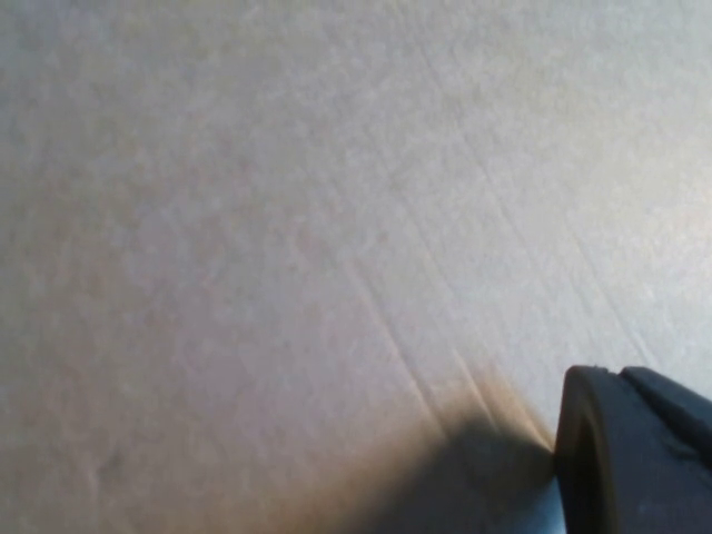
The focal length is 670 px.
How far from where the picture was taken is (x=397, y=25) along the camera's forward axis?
132 mm

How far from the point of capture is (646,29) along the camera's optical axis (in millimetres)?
164

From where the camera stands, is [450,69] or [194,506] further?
[450,69]

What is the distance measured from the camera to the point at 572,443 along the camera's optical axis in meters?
0.106

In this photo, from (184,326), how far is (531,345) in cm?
6.1

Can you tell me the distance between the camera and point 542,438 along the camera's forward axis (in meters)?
0.121

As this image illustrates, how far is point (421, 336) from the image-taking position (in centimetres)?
11.8

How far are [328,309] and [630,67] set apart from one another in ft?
0.319

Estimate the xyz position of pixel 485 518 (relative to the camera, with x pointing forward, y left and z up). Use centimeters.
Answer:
(11.4, -2.1, -4.1)

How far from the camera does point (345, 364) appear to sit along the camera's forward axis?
11.2 centimetres

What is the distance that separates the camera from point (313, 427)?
0.107 meters

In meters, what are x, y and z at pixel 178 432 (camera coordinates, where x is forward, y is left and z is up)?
(0.099, 0.026, -0.023)

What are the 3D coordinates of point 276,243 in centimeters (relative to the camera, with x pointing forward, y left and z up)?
(11.2, 1.4, 0.5)

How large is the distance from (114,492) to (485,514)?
0.195 ft

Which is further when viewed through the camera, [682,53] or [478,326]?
[682,53]

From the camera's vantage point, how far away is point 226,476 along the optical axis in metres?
0.100

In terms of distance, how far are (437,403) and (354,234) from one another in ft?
0.107

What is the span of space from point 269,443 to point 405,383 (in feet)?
0.084

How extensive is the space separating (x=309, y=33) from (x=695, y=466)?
94mm

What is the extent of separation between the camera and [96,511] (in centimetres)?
9.2

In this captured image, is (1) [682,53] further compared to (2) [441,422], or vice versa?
(1) [682,53]
